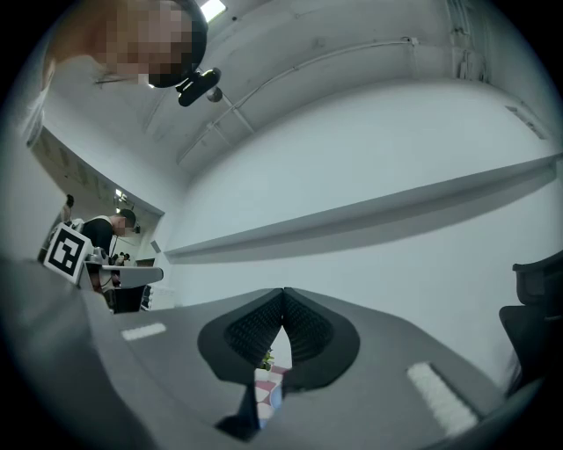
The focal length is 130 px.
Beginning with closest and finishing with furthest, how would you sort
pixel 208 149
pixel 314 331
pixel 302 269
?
pixel 314 331
pixel 302 269
pixel 208 149

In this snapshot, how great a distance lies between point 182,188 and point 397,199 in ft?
9.705

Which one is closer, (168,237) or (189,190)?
(168,237)

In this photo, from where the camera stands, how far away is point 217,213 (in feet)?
3.538

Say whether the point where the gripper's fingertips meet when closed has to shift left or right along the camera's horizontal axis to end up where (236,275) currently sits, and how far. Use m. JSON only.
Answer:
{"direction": "left", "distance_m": 0.328}

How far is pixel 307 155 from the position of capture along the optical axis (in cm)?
82.9

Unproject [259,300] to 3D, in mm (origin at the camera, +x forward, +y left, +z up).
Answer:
(83, 16, -54)

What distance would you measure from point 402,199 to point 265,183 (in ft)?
2.682

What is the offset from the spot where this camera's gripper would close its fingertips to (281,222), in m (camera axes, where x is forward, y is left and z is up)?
(0.587, 0.000, 0.051)

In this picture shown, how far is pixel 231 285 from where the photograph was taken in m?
0.859

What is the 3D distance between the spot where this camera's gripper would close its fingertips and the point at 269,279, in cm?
69.9

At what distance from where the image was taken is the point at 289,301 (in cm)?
9.3

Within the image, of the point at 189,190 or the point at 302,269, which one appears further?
the point at 189,190

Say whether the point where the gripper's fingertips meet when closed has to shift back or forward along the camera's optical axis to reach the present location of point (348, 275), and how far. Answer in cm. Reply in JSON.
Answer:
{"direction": "forward", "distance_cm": 44.5}

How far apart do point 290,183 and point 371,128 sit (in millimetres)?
657

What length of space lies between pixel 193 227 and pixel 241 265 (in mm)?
770

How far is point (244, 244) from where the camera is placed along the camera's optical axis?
0.967 m

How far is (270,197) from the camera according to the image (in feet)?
2.676

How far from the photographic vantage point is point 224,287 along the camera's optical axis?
879mm

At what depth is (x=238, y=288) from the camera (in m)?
0.816

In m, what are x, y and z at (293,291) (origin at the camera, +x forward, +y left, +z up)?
(0.096, -0.008, -0.054)

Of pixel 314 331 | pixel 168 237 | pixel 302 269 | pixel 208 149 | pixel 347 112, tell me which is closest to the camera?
pixel 314 331

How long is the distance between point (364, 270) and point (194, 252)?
1.582 m

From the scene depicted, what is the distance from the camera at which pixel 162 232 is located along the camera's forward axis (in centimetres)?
163.2

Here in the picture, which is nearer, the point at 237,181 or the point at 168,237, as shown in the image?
the point at 237,181

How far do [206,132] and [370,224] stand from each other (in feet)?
7.601

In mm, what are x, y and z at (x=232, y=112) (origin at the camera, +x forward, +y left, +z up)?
(1354, 652, 1425)
